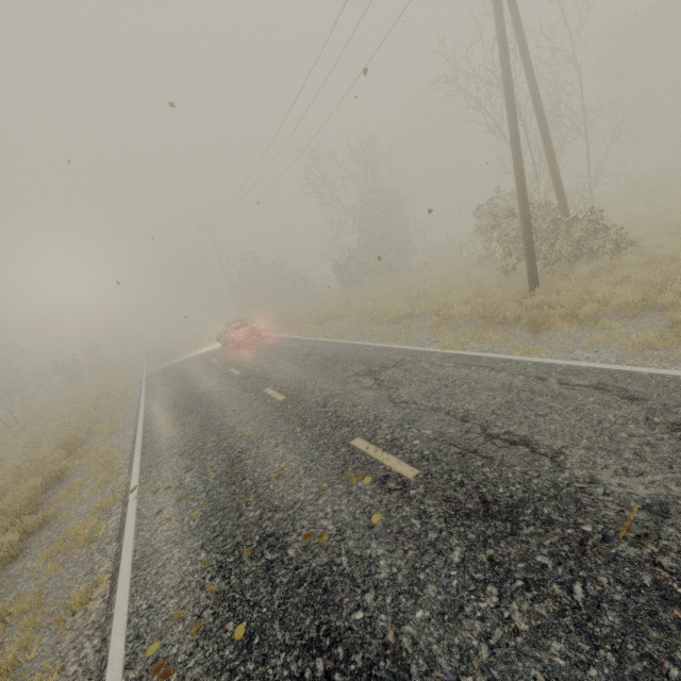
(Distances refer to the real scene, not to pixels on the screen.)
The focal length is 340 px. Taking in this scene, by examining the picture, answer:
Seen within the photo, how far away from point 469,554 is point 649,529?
1450mm

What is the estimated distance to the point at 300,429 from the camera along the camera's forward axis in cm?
673

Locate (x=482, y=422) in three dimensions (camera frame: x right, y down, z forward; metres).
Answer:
(2.05, 1.19, 4.93)

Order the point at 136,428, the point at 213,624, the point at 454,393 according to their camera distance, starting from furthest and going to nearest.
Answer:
the point at 136,428, the point at 454,393, the point at 213,624

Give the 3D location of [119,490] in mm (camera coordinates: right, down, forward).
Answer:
(-4909, 3324, 7570)

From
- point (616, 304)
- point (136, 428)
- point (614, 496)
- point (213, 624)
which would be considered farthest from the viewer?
point (136, 428)

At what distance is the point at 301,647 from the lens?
2893 millimetres

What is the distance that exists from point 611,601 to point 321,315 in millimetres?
17494

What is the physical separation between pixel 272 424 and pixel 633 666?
630 centimetres

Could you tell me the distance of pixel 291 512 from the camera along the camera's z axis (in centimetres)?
453

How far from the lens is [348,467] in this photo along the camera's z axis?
5000 millimetres

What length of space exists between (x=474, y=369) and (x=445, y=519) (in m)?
3.79

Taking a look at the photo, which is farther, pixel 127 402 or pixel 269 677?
pixel 127 402

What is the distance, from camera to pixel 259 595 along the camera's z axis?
11.6 ft

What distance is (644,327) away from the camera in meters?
6.48

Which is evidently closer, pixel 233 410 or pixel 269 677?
pixel 269 677

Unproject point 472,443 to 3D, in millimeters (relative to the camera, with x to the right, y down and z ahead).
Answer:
(1778, 1378, 4570)

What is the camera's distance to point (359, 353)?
34.2 ft

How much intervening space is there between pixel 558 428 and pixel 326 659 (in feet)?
11.7

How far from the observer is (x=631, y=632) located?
87.8 inches

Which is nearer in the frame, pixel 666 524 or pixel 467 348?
pixel 666 524

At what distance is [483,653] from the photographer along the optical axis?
240cm
